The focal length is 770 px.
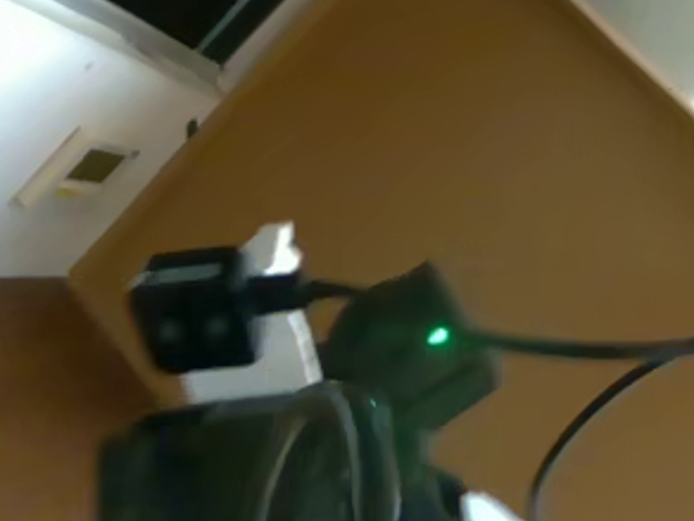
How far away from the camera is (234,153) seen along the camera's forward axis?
3.705 ft

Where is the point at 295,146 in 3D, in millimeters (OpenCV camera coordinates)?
(-71, -162, 1098)

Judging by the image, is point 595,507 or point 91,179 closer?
point 595,507

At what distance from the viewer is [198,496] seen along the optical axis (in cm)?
29.7

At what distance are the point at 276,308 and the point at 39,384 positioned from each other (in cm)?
76.5

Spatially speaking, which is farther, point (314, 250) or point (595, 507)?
point (314, 250)

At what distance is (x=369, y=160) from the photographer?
1.061 metres

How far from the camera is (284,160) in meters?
1.104

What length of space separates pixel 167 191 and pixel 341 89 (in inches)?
11.92

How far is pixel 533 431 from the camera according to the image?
3.213 ft

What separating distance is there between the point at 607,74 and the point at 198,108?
54.8 cm

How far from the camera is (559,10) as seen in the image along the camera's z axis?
97.6 centimetres

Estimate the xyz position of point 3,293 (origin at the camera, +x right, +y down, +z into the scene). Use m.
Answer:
(-0.452, 0.043, 1.043)

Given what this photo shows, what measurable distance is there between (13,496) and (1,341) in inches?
9.35

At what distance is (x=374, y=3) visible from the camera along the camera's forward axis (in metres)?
1.070

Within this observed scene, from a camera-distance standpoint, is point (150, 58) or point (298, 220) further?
point (298, 220)

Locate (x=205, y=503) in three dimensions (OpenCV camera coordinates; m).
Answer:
(-0.053, 0.092, 0.297)

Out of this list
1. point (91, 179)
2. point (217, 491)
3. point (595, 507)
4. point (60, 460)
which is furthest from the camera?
point (91, 179)

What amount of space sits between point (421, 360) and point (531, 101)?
70.5 cm

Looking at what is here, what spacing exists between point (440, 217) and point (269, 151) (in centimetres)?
26.9

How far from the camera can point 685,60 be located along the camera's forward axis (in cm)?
186.4

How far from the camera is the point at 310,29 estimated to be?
43.26 inches

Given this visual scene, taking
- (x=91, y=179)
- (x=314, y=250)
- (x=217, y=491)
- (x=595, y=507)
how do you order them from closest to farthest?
(x=217, y=491) → (x=595, y=507) → (x=91, y=179) → (x=314, y=250)
